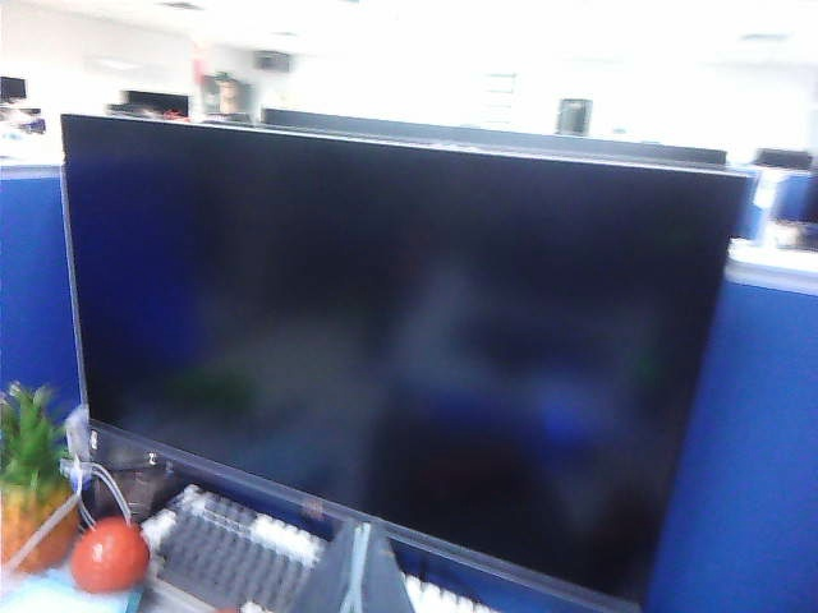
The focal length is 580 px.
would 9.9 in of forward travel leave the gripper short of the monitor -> Yes
